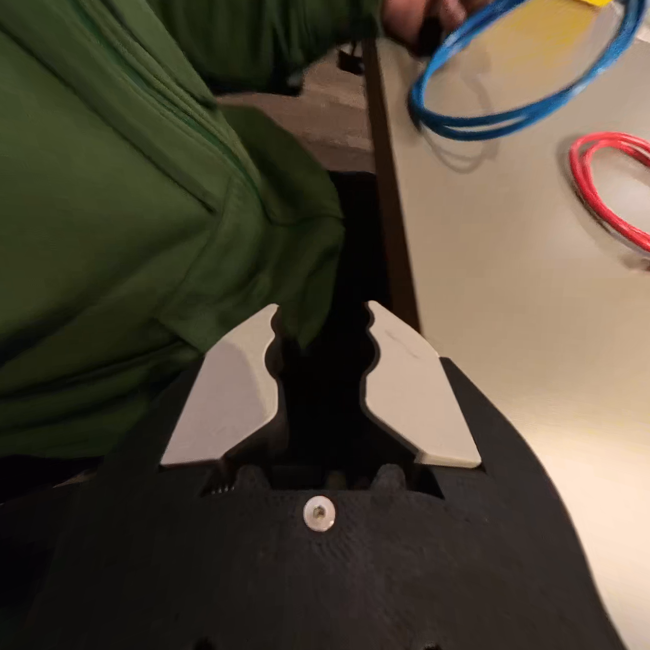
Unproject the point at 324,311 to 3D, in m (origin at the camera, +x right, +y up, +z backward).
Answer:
(0.000, 0.013, -0.268)

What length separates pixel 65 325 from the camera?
154 mm

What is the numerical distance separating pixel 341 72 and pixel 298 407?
6.870 feet

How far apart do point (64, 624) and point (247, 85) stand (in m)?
0.40

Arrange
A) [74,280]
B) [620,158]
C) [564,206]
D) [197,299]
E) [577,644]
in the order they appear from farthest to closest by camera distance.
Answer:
[620,158], [564,206], [197,299], [74,280], [577,644]

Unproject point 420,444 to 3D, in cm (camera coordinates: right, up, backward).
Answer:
(2.3, -2.9, -6.5)

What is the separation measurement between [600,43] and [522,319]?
1.673 ft

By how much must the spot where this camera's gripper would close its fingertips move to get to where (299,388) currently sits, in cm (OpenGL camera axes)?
(-2.1, -6.4, -9.7)

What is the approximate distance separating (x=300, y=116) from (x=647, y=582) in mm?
1785

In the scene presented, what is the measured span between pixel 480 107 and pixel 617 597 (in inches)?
13.95

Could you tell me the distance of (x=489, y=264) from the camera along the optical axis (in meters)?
0.19

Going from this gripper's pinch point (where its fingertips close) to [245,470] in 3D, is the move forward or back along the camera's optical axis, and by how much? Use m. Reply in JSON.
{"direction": "back", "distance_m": 0.085}

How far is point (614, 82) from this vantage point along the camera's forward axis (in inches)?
13.54

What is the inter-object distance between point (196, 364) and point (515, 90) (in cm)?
39.9

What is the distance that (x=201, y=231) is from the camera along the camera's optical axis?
0.20 m

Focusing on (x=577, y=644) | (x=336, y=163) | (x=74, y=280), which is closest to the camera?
(x=577, y=644)

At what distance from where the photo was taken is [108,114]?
0.15 meters

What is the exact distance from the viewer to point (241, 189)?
222mm

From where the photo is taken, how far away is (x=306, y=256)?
265 mm

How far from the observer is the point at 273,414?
7.3cm

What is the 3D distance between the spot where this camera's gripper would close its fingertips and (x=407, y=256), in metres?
0.07

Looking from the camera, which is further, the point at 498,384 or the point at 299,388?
the point at 299,388

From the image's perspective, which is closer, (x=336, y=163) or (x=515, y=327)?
(x=515, y=327)

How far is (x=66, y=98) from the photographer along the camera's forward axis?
0.14 meters

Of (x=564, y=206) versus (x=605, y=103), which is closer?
(x=564, y=206)

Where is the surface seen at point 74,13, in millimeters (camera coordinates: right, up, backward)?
(-125, 155, -136)

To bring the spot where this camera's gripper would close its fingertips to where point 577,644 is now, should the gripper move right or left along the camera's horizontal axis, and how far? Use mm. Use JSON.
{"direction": "right", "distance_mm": 35}
